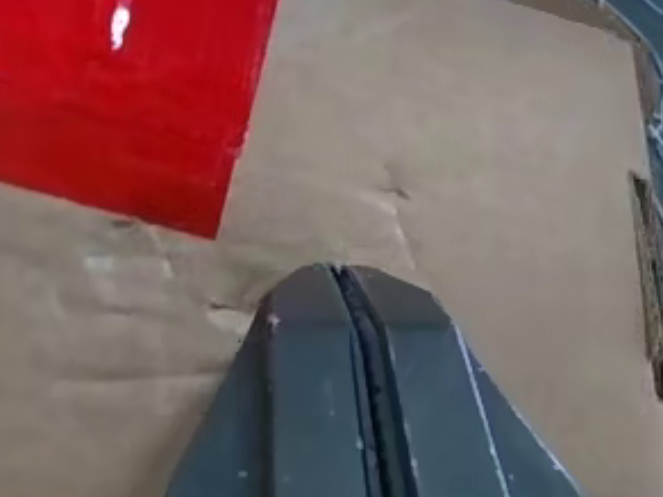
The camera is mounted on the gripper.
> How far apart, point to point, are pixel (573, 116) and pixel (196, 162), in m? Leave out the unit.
0.059
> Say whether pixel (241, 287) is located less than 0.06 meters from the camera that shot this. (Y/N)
N.
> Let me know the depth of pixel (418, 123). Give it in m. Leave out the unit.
0.126
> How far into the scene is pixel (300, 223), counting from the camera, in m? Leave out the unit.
0.116
